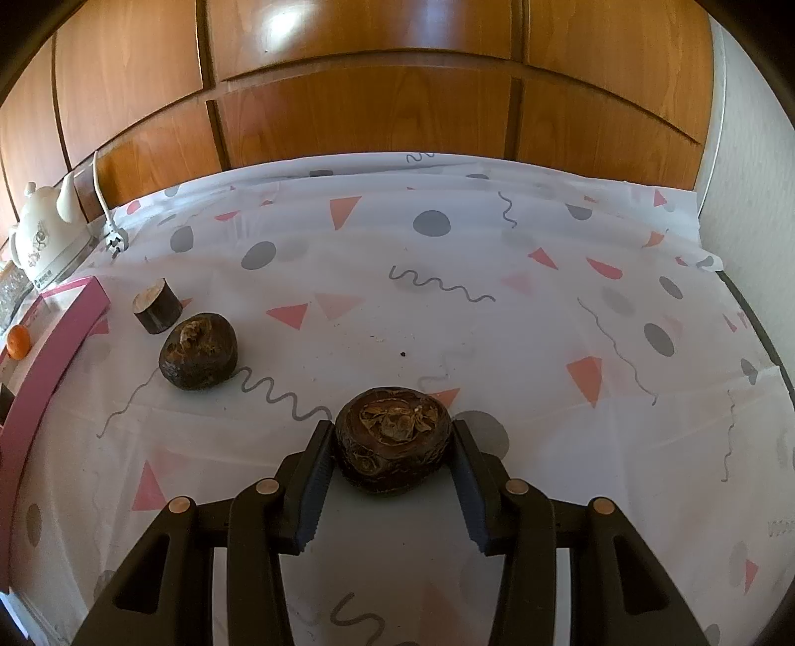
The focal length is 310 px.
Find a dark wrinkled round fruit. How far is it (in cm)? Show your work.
Position in the image: (390, 434)
Endpoints: (335, 440), (449, 440)
Span in the image = 449 - 335 = 114 px
True span ~ 4.0 cm
Depth = focal length * true span / span in the image = 310 * 4.0 / 114 = 10.9 cm
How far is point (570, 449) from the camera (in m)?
0.111
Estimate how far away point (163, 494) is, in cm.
9.6
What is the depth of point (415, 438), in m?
0.098
